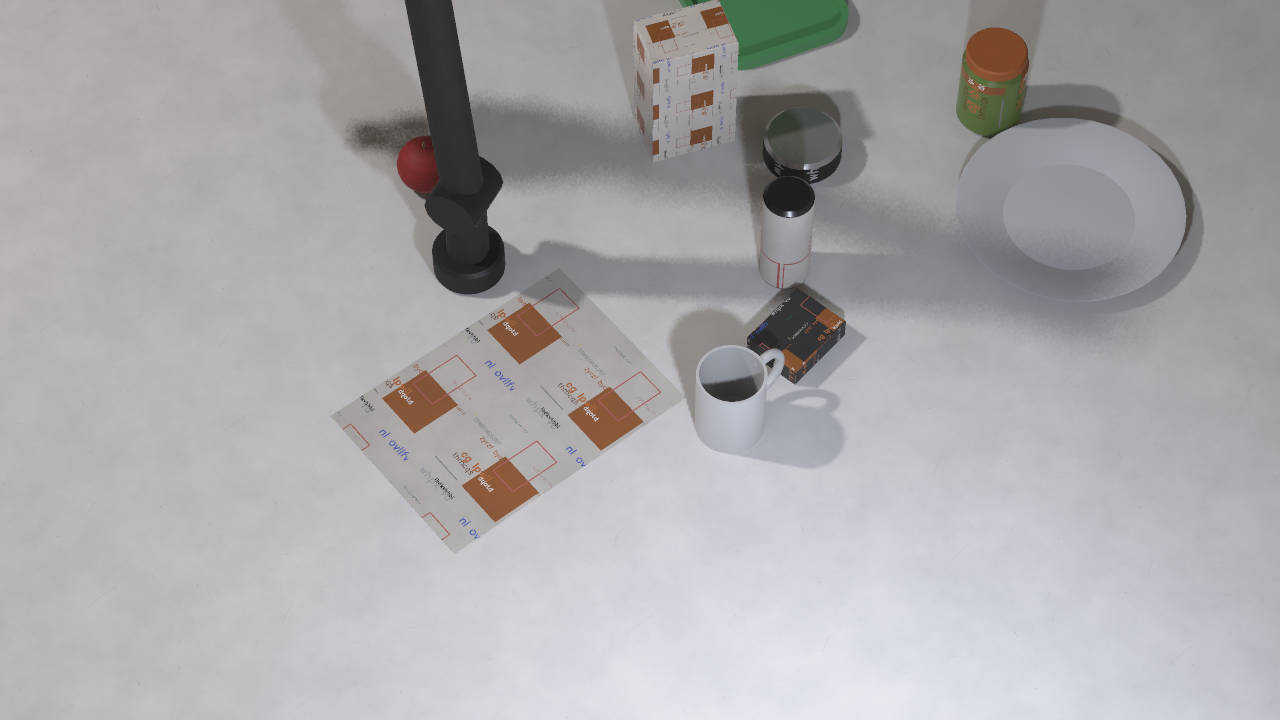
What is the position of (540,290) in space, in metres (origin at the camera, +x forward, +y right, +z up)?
(3.315, -0.104, 0.073)

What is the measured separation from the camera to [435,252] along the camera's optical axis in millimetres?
3300

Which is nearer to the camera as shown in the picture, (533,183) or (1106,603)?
(1106,603)

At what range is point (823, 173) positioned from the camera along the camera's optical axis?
3.381 m

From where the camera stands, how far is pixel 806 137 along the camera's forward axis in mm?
3385

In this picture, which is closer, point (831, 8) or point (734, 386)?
point (734, 386)

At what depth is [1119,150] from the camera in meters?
3.401

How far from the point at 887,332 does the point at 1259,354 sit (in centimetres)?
38.5

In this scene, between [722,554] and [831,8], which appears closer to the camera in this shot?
[722,554]

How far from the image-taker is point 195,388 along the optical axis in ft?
10.650

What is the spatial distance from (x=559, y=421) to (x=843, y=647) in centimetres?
38.4

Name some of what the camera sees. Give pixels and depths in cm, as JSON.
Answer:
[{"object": "plate", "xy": [1070, 209], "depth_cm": 336.9}]

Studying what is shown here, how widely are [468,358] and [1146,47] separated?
848 millimetres

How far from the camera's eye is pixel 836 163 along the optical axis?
338.9 cm

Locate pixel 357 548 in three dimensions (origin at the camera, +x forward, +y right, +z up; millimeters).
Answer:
(3139, -281, -187)

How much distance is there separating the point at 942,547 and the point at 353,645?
591 mm

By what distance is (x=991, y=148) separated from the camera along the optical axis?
3.398 m

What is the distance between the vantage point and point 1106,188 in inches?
133.26
